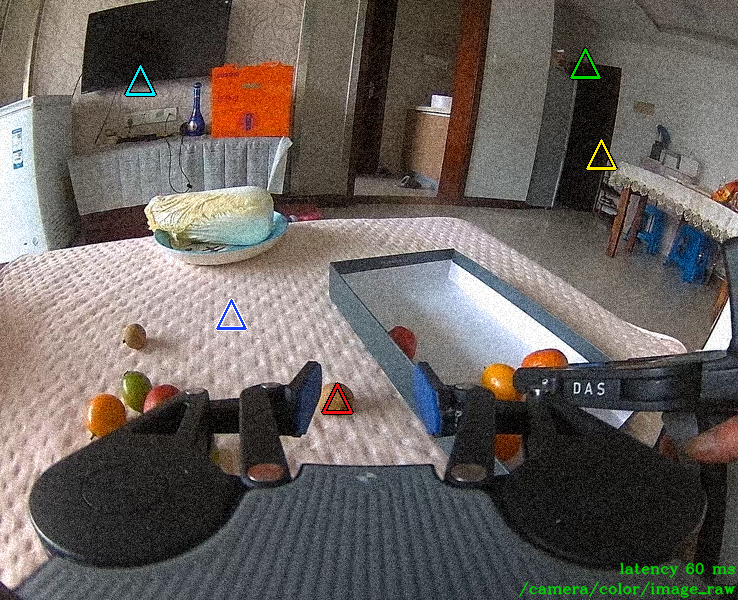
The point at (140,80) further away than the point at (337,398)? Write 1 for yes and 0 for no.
1
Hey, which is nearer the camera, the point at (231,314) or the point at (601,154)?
point at (231,314)
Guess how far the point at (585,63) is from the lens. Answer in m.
3.08
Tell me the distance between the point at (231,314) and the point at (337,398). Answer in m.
0.17
